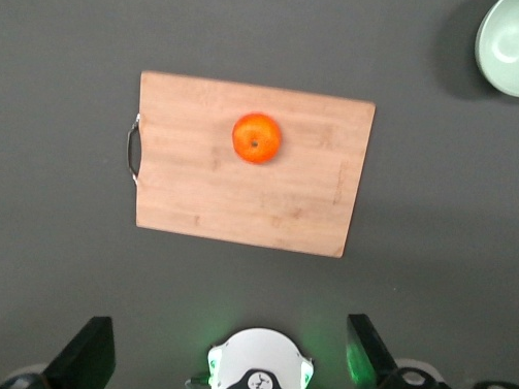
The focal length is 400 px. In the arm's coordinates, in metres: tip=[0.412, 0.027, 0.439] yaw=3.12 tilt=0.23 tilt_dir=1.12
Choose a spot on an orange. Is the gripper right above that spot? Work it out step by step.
Orange: pixel (257, 133)
Spot straight below the gripper: (276, 152)
Gap right in the image ≈ -0.024 m
Gap up in the image ≈ 0.027 m
Image right, in the arm's axes = (cos(yaw), sin(yaw)) = (cos(3.12), sin(3.12)) = (-1.000, 0.022)
Image up, in the arm's axes = (-sin(yaw), cos(yaw)) = (-0.022, -1.000)
Move = gap right * image right + gap up * image up = -0.024 * (-1.000, 0.022) + 0.027 * (-0.022, -1.000) = (0.023, -0.028) m
New position = tip + move = (0.412, 0.027) + (0.023, -0.028) = (0.435, -0.001) m
Length of the move = sqrt(0.023^2 + (-0.028)^2) = 0.036 m
Lined up (within 0.02 m)? 0.036 >= 0.02, so no
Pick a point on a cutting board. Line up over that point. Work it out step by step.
Cutting board: pixel (291, 201)
Spot straight below the gripper: (276, 152)
Gap right in the image ≈ 0.021 m
Gap up in the image ≈ -0.085 m
Image right, in the arm's axes = (cos(yaw), sin(yaw)) = (cos(3.12), sin(3.12)) = (-1.000, 0.022)
Image up, in the arm's axes = (-sin(yaw), cos(yaw)) = (-0.022, -1.000)
Move = gap right * image right + gap up * image up = 0.021 * (-1.000, 0.022) + (-0.085) * (-0.022, -1.000) = (-0.019, 0.085) m
New position = tip + move = (0.412, 0.027) + (-0.019, 0.085) = (0.393, 0.112) m
Length of the move = sqrt((-0.019)^2 + 0.085^2) = 0.087 m
Lined up already (within 0.02 m)? 0.087 >= 0.02, so no
